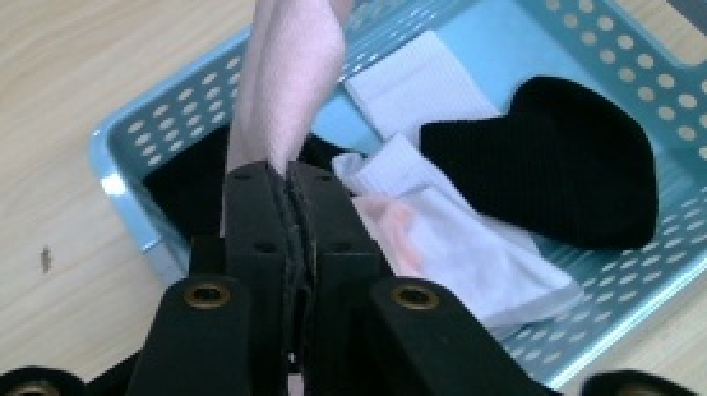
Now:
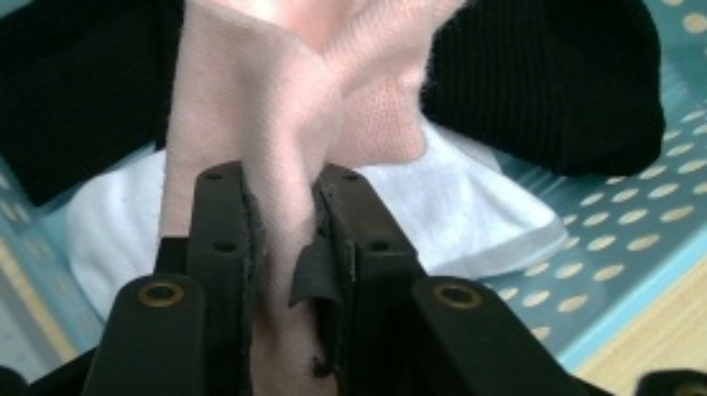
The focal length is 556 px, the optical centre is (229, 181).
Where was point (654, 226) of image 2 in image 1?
[637, 285]
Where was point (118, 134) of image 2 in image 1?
hidden
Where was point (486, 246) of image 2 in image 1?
[522, 301]
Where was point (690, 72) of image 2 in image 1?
[691, 168]
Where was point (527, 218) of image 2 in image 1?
[549, 281]
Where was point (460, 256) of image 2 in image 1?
[504, 308]
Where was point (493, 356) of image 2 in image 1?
on the gripper
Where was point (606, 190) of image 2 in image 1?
[618, 260]
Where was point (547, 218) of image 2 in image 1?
[565, 281]
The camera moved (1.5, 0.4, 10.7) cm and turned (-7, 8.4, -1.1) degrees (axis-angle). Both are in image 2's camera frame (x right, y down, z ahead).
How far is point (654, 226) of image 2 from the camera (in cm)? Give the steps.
Match in image 1: (637, 285)
Lens distortion: small
With the camera's turn undone = (637, 285) rotated by (7, -8.4, 1.1) degrees = (517, 216)
Shift in x = 517 − 654 = -137 px
Pixels from centre = 517 − 229 = 288 px
Depth = (focal length × move right − pixels from centre × move ahead) ÷ shift = (556 × 1.5 − 288 × 10.7) ÷ (-137) = (834 − 3081.6) ÷ (-137) = -2247.6 ÷ (-137) = 16.4 cm
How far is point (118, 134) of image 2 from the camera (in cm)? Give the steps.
Match in image 1: hidden, so can't triangulate
Estimated depth ≈ 21.7 cm
